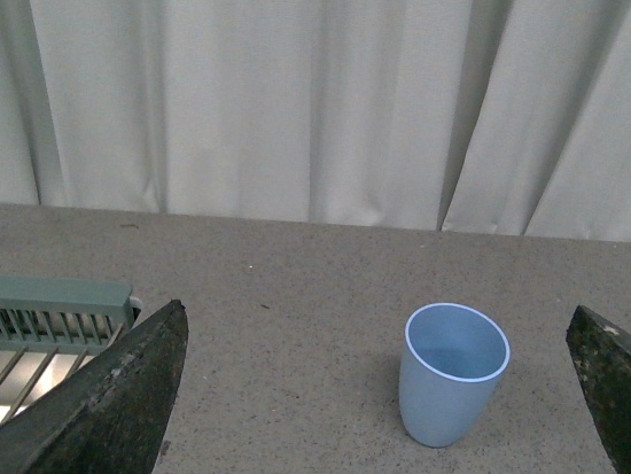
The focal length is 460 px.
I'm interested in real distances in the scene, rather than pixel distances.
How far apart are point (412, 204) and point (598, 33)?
30.3 centimetres

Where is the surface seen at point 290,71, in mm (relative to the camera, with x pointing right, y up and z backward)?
(-30, 201, -554)

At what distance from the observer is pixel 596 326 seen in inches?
3.47

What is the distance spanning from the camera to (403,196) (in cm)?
64.2

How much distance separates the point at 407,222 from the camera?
0.663 m

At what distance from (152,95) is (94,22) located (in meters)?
0.101

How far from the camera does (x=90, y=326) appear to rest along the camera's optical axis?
484mm

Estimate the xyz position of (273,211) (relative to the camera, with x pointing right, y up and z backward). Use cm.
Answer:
(-6.0, 3.7, -66.8)

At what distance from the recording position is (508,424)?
1.326ft

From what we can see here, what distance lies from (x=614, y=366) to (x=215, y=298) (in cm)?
47.4

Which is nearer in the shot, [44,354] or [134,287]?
[44,354]

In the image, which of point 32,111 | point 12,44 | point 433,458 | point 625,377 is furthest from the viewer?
point 32,111

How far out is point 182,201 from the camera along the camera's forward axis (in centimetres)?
66.5

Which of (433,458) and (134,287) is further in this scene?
(134,287)

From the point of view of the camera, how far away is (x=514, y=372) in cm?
45.2

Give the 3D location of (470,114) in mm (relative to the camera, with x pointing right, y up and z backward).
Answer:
(202, 160, -586)

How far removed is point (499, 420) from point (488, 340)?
0.098 m

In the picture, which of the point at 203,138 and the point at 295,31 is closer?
the point at 295,31

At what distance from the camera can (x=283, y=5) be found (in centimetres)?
51.5

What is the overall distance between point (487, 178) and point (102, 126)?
1.700 feet

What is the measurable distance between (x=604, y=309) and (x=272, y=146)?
0.462 m

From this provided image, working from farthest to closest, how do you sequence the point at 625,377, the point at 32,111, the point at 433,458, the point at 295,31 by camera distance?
the point at 32,111 > the point at 295,31 > the point at 433,458 > the point at 625,377

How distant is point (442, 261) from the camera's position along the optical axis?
0.605 meters
